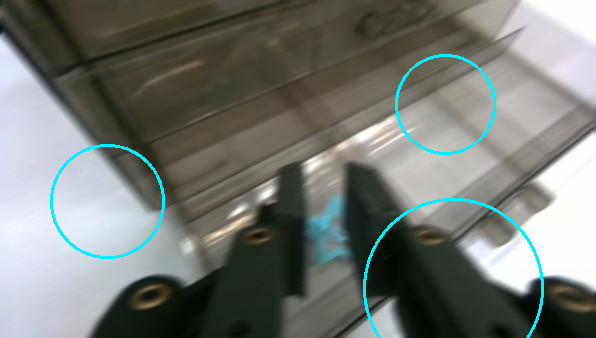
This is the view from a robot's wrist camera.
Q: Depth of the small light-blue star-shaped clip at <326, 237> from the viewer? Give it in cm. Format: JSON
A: {"estimate_cm": 12.7}
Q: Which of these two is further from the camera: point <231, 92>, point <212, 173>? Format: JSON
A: {"estimate": "point <212, 173>"}
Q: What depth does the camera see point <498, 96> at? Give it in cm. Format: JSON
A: {"estimate_cm": 18.0}
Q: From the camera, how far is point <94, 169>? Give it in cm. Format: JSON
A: {"estimate_cm": 14.4}
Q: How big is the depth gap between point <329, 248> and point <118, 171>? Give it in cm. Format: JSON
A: {"estimate_cm": 2.2}
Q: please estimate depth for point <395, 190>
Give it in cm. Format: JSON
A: {"estimate_cm": 14.4}
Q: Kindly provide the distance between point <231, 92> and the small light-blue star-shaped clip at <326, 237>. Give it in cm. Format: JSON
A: {"estimate_cm": 6.9}
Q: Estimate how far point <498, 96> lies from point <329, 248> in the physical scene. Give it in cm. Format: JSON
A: {"estimate_cm": 14.2}
